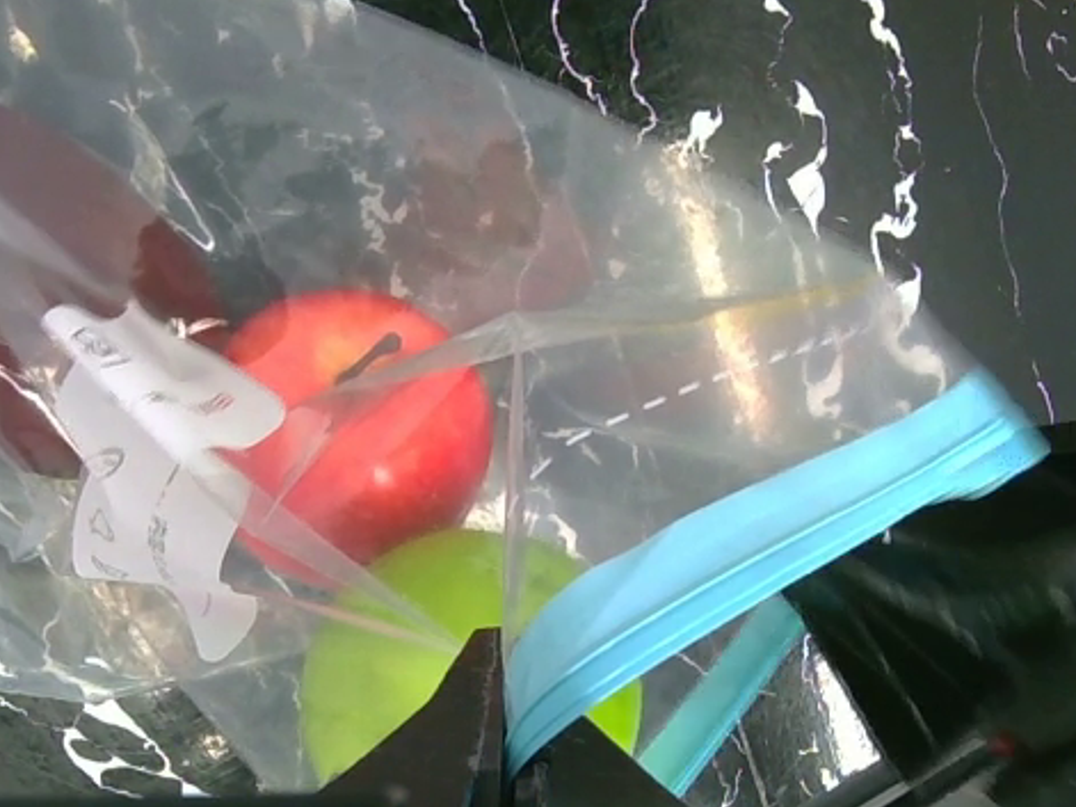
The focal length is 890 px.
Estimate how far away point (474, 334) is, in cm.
29.9
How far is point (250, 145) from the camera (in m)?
0.264
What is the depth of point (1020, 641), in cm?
16.8
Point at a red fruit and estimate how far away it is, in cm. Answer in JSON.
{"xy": [375, 469], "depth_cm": 26.8}
